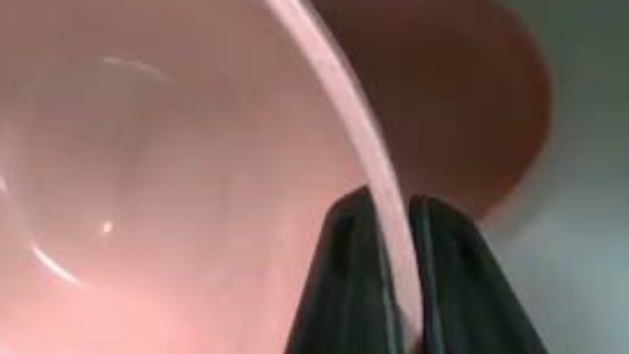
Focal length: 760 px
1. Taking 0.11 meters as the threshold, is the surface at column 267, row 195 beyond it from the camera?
yes
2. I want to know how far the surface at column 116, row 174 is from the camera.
approx. 16.3 centimeters
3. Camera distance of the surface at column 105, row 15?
approx. 14.5 centimeters
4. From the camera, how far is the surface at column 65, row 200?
approx. 16.8 centimeters
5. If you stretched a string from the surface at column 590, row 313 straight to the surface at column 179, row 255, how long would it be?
approx. 17.2 centimeters
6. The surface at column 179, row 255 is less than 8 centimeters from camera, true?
no
